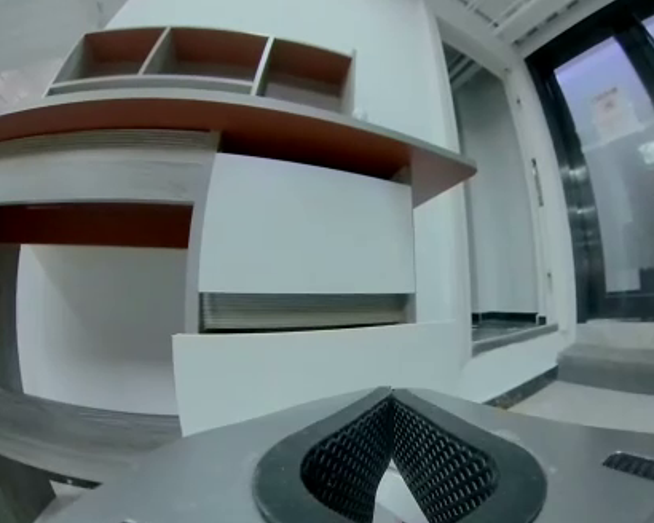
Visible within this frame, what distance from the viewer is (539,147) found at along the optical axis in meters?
1.102

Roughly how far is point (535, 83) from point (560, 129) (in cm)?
44.3

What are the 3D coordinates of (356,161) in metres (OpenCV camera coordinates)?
(0.031, -0.114, 0.265)

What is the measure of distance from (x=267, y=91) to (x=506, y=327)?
5.794 feet

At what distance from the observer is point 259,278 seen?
19.7 centimetres

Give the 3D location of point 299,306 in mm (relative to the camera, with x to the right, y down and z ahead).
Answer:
(-26, 42, 224)

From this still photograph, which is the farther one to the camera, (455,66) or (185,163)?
(455,66)

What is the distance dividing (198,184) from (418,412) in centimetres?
23.0

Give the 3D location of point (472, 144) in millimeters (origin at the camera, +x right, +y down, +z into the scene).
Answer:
(1256, -1088, 1785)

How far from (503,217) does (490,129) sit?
80.8 centimetres

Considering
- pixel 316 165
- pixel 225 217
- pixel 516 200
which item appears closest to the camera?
pixel 225 217

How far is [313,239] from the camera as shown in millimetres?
212

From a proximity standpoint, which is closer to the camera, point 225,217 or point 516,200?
point 225,217

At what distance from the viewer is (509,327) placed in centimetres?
123.9

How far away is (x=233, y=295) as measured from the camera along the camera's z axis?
212 mm

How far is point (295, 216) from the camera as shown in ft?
0.692

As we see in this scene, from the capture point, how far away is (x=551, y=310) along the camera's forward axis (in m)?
1.012

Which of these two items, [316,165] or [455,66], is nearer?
[316,165]

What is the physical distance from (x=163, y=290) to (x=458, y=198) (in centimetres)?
91.7

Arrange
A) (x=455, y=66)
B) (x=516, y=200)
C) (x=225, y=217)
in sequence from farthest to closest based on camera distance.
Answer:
(x=455, y=66)
(x=516, y=200)
(x=225, y=217)

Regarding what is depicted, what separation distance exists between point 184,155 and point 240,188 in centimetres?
6.9

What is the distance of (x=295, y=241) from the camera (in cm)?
20.8

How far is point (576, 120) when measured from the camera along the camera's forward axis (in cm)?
105.0
